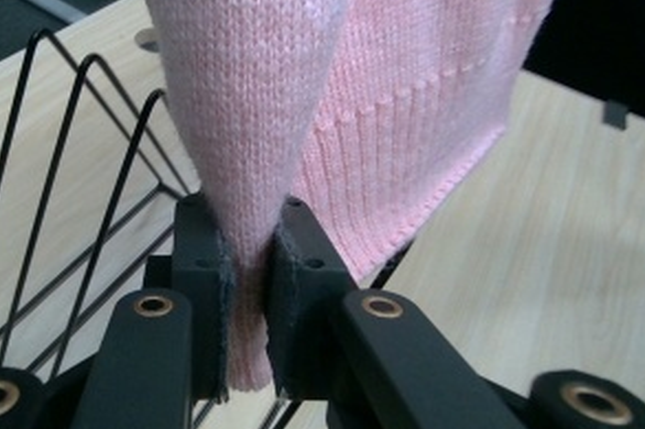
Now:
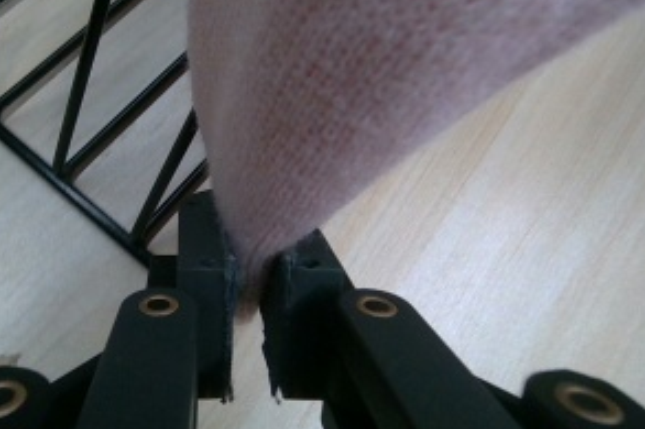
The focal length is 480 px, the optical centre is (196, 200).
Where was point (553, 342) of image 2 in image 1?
out of view
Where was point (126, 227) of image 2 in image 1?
out of view
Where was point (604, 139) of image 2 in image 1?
hidden
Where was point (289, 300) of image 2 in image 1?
on the gripper
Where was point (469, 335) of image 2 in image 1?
out of view
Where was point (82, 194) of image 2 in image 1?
out of view
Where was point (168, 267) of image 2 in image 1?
on the gripper
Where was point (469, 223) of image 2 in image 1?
out of view
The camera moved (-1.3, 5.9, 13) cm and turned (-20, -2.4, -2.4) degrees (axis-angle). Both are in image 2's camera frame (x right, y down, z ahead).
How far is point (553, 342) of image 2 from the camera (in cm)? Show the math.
In image 1: out of view, so can't triangulate
Depth ≈ 14.7 cm
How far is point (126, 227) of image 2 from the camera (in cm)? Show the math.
In image 1: out of view, so can't triangulate
Depth ≈ 14.6 cm
